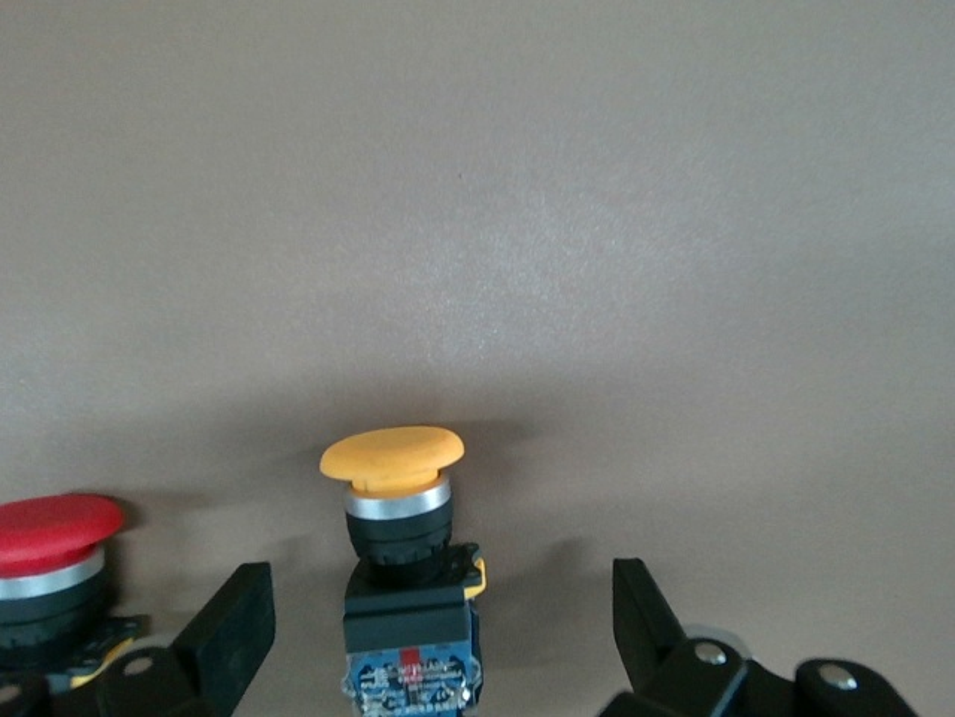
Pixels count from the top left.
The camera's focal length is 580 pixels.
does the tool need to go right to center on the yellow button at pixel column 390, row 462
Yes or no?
No
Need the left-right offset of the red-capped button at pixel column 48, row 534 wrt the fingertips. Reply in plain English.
Estimate: 107 mm to the left.
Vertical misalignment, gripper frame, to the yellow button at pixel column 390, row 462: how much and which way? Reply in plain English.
Jog 32 mm up.
